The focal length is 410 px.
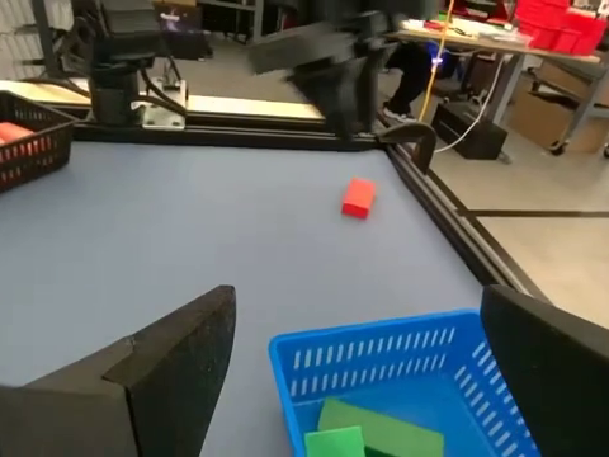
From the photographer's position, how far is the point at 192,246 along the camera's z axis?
1.217ft

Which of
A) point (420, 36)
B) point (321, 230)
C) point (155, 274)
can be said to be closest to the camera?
point (155, 274)

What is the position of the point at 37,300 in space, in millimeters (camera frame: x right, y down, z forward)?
(-192, 52, 299)

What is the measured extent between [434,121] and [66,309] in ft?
10.400

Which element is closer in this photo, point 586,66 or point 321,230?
point 321,230

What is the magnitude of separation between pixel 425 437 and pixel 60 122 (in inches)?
17.37

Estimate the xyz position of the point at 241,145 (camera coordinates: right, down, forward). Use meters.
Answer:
(-0.082, -0.109, 0.542)

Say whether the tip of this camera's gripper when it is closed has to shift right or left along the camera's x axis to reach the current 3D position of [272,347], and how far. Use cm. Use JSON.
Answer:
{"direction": "left", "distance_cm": 3.2}

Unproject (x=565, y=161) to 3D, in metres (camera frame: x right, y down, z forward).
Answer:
(1.985, -0.507, 3.026)

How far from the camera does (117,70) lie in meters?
0.480

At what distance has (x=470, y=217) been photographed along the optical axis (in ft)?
6.991

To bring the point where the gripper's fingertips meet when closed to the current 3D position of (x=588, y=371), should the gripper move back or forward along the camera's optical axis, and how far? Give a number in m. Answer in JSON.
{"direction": "back", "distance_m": 0.041}

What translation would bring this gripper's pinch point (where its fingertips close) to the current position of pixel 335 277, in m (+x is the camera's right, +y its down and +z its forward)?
(0.013, 0.025, 0.256)

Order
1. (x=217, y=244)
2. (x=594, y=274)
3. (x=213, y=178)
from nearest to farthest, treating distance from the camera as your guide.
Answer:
(x=217, y=244) → (x=213, y=178) → (x=594, y=274)

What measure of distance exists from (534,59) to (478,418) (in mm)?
3738

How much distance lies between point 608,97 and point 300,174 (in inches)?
132.40

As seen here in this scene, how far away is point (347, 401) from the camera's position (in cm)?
26.7

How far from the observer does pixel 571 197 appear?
8.308 feet

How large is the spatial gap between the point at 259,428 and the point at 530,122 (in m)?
3.603

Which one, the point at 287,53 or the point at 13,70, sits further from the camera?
the point at 13,70

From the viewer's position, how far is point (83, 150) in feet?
1.575

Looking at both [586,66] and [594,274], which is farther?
[586,66]

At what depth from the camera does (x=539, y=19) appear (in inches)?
89.26

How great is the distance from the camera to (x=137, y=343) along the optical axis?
0.235 ft

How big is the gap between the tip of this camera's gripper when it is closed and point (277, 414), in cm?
17.8

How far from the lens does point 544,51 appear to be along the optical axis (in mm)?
2308

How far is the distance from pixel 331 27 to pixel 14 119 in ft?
1.238
